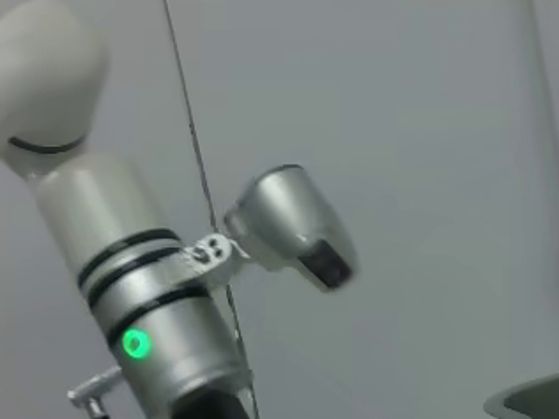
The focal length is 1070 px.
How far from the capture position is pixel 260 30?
895 millimetres

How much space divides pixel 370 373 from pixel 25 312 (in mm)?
293

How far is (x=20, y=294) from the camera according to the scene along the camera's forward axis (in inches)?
34.76

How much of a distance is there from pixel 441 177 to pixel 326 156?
0.10 meters

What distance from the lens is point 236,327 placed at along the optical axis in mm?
895

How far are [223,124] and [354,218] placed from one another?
13.4cm

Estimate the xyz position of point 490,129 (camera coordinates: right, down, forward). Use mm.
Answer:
(178, -67, 907)

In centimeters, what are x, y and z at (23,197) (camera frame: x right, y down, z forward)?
(-20.8, -1.0, 88.2)

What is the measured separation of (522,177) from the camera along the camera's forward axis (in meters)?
0.91

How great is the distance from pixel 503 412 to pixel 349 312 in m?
0.41

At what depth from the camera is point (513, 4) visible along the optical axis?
2.973ft

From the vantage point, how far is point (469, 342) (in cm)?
91.1

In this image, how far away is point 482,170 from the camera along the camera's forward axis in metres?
0.91

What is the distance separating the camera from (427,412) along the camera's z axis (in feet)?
2.98

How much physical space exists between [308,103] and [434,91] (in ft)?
0.35

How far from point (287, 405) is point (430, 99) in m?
0.28

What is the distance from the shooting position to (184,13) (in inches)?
35.07

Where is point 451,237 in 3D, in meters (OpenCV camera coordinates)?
(0.147, 0.024, 0.908)
